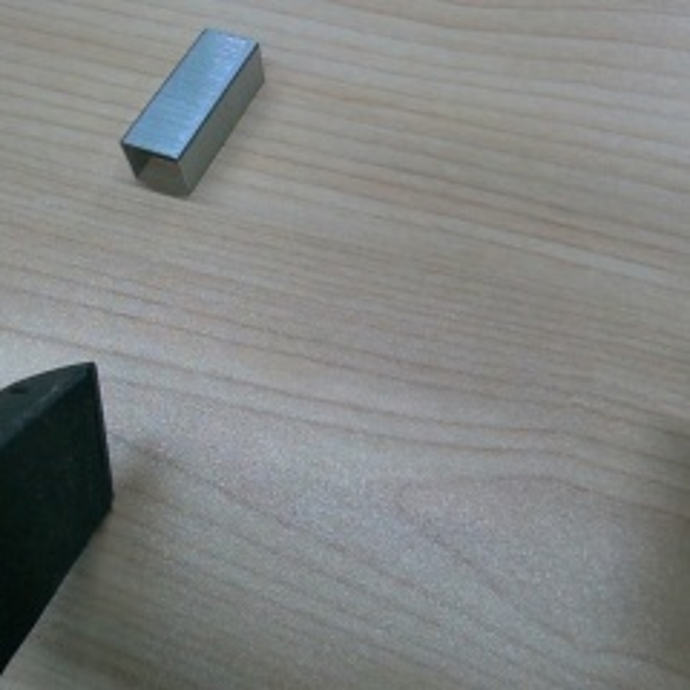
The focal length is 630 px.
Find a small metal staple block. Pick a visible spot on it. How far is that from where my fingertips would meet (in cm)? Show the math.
Where the fingertips would meet: at (405, 380), depth: about 11.2 cm
Small metal staple block: at (191, 113), depth: about 11.9 cm
Ahead = object depth - fingertip depth = 11.9 - 11.2 = 0.7 cm
Right of the fingertips: about -4.0 cm
Down from the fingertips: about -5.1 cm
Straight-line distance = sqrt(ahead^2 + right^2 + down^2) = sqrt(0.7^2 + (-4.0)^2 + (-5.1)^2) = 6.5 cm
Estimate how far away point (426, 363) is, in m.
0.105
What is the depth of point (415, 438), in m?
0.099
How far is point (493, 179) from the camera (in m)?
0.123
